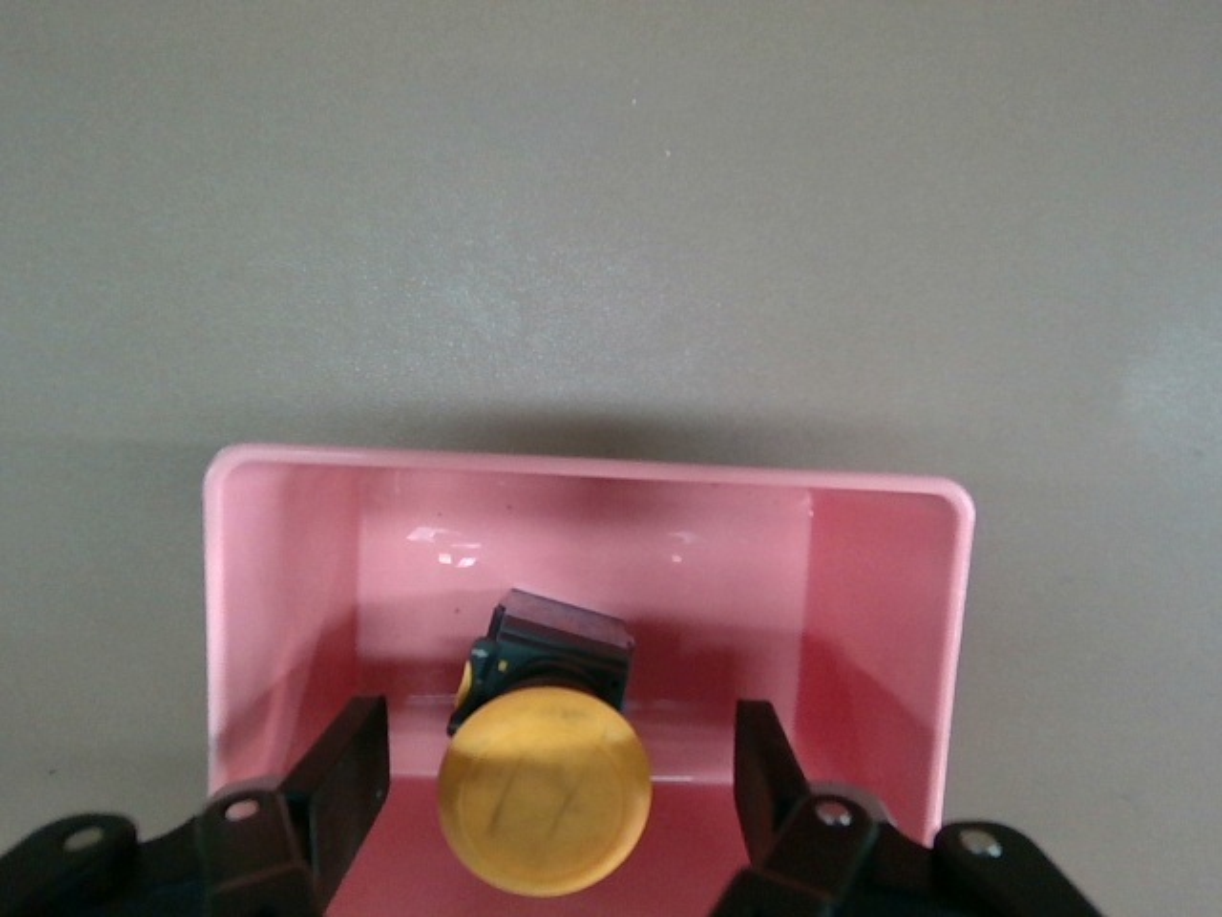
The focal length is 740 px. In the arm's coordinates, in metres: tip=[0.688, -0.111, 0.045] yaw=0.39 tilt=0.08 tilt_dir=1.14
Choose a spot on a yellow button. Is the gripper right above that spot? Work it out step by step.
Yellow button: pixel (545, 788)
Where the gripper would land: (567, 730)
Error right in the image ≈ -0.003 m
Error up in the image ≈ 0.005 m, ignoring height (the point only appears below the landing spot because of the viewpoint)
Image right, in the arm's axes = (cos(yaw), sin(yaw)) = (cos(0.39), sin(0.39)) = (0.925, 0.380)
Image up, in the arm's axes = (-sin(yaw), cos(yaw)) = (-0.380, 0.925)
Move = error right × image right + error up × image up = -0.003 × (0.925, 0.380) + 0.005 × (-0.380, 0.925) = (-0.005, 0.003) m
Target = tip + move = (0.688, -0.111) + (-0.005, 0.003) = (0.683, -0.108) m
Length of the move = √((-0.005)² + 0.003²) = 0.006 m
Lined up (within 0.02 m)? 0.006 < 0.02, so yes
